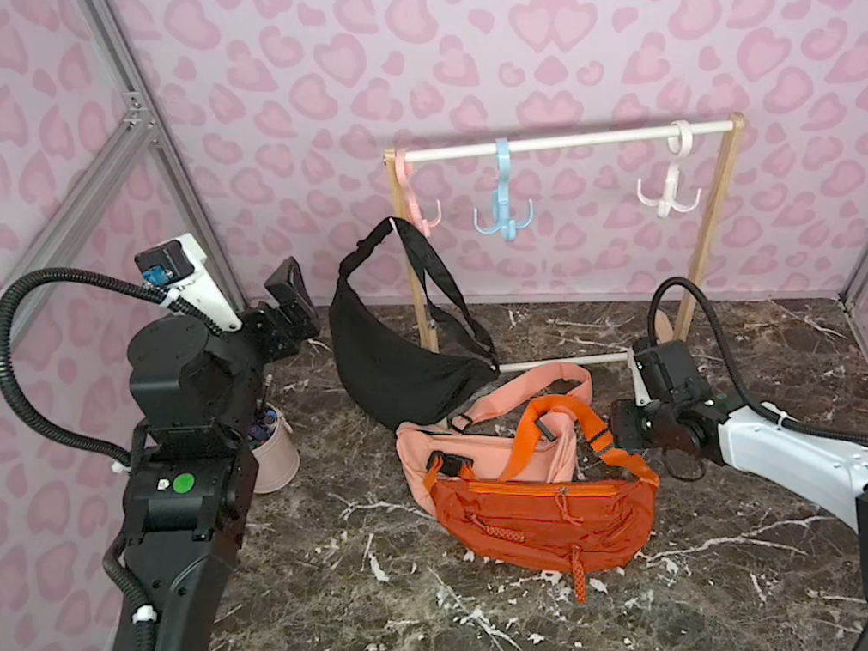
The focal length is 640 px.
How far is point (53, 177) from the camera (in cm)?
79.5
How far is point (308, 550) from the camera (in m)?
0.920
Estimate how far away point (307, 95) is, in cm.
96.1
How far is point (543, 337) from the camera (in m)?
1.173
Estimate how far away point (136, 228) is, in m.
0.961
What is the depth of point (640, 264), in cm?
121.8
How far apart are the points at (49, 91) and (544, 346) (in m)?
0.789
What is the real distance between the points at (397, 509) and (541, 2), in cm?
74.6
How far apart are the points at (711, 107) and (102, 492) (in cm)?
104.4
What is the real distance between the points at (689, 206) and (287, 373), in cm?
72.5
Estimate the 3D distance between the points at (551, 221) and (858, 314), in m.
0.649
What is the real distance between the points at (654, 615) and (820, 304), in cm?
69.7
